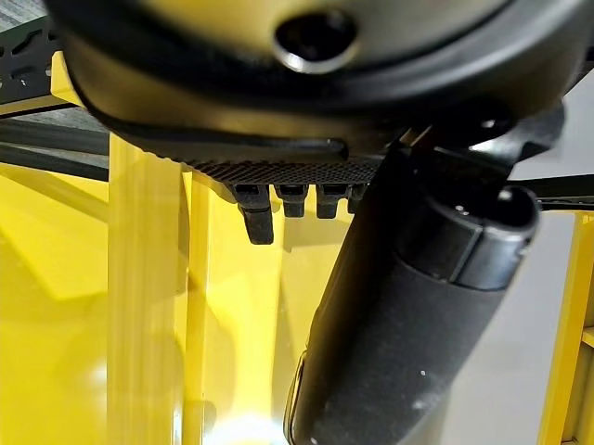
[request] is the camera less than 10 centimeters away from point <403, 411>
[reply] yes
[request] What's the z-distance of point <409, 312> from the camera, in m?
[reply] The camera is 0.066 meters from point <409, 312>.
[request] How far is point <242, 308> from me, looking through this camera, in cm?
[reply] 20.5 centimeters or so.
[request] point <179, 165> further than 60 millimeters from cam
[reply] yes
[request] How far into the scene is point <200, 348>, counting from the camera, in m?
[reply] That's 0.173 meters.
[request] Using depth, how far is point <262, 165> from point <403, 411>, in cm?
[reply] About 7.9 centimeters.
